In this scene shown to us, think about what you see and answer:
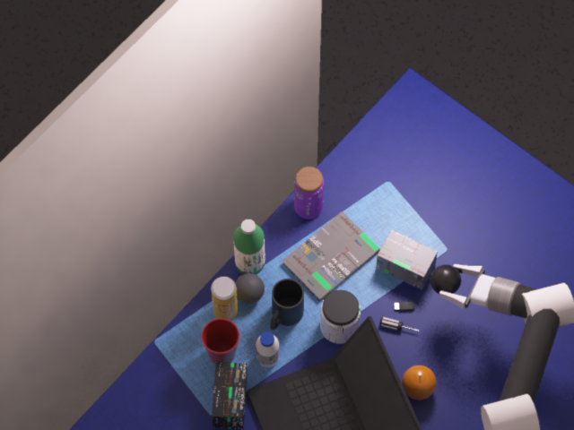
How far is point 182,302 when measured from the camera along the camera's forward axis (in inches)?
198.74

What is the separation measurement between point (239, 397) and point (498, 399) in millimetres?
560

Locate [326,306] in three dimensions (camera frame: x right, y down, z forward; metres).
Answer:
(0.085, 0.196, 4.003)

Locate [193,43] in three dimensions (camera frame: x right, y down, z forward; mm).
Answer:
(-200, -367, 4001)

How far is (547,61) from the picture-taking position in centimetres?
541.7

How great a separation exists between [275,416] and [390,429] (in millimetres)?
261

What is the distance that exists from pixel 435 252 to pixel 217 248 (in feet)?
3.399

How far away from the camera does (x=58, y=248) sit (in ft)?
13.466

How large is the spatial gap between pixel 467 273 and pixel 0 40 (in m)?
1.985

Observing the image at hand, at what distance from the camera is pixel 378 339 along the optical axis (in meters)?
3.905

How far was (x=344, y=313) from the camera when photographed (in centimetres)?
399.6

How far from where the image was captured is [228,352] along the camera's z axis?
3.974 meters

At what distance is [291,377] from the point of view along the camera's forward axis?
4.045 meters

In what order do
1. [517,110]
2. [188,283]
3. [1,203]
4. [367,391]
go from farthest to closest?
[517,110], [188,283], [367,391], [1,203]

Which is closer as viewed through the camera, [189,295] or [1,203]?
[1,203]

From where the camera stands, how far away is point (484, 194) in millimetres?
4245

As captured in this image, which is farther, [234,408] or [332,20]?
[332,20]
